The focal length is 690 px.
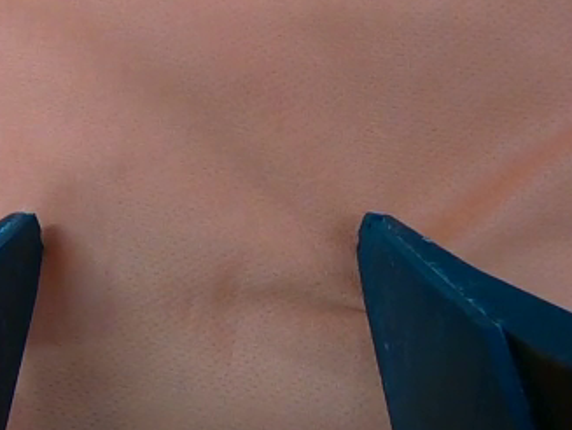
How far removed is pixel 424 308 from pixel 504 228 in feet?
0.168

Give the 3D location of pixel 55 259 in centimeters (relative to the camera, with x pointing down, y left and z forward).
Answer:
(1.0, 5.1, 14.9)

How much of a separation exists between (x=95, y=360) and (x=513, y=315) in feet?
0.298

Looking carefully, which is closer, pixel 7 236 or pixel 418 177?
pixel 7 236

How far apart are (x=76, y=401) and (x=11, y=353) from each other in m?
0.027

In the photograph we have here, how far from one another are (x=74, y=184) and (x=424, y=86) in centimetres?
8.0

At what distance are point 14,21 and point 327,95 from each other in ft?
0.245

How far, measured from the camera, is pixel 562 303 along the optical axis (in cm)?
15.2

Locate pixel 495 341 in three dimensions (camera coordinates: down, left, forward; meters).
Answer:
(0.014, -0.024, 0.085)

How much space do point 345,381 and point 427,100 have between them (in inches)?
2.45

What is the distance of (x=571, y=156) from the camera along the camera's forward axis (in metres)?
0.153

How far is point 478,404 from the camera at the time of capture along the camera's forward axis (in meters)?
0.090

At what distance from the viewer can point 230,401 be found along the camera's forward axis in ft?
0.489

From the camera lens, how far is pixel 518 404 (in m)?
0.079

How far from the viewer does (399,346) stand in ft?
0.404

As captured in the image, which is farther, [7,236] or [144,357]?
[144,357]

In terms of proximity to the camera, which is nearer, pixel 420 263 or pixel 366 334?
pixel 420 263

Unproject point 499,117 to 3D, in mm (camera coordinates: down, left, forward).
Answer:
(-21, -45, 153)

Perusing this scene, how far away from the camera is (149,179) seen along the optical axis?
15.1cm

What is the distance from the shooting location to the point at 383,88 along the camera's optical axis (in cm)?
15.3

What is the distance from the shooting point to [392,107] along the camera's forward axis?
15.3 cm
